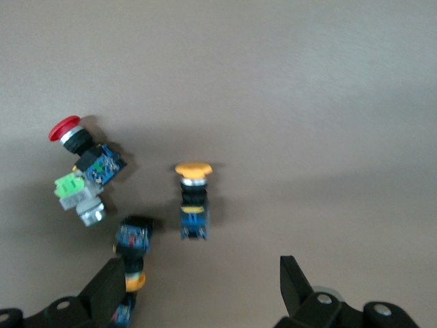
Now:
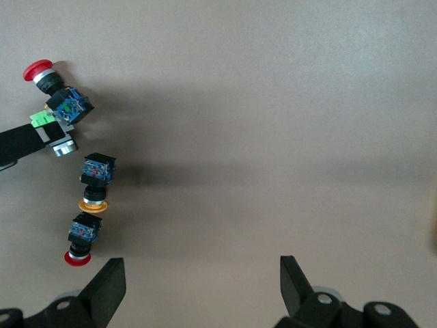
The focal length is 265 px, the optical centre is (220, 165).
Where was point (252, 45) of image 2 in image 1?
[308, 80]
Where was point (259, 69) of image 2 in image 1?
[318, 105]
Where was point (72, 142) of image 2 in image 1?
[102, 206]
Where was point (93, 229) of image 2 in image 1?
[130, 309]
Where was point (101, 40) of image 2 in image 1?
[135, 89]
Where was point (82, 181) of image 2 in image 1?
[118, 252]
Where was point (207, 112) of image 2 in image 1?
[261, 158]
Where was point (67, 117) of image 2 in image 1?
[99, 179]
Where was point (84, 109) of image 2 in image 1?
[118, 167]
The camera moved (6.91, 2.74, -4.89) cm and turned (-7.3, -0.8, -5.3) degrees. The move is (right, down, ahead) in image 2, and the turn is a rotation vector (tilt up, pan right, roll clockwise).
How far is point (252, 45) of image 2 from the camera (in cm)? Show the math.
In image 1: (308, 80)
Lens distortion: small
Without the rotation = (308, 80) rotated by (7.3, 0.8, 5.3) degrees = (326, 50)
Shift in x = 326 - 252 = 74 px
Pixels from centre = 326 - 220 = 106 px
Depth = (focal length · move right - pixels from centre · move ahead) / shift = (265 · 6.91 - 106 · (-4.89)) / 74 = (1831.15 - (-518.34)) / 74 = 2349.49 / 74 = 31.7 cm
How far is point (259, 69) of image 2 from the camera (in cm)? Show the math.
In image 1: (318, 105)
Lens distortion: small
Without the rotation = (318, 105) rotated by (7.3, 0.8, 5.3) degrees = (333, 78)
Shift in x = 333 - 259 = 74 px
Pixels from centre = 333 - 220 = 113 px
Depth = (focal length · move right - pixels from centre · move ahead) / shift = (265 · 6.91 - 113 · (-4.89)) / 74 = (1831.15 - (-552.57)) / 74 = 2383.72 / 74 = 32.2 cm
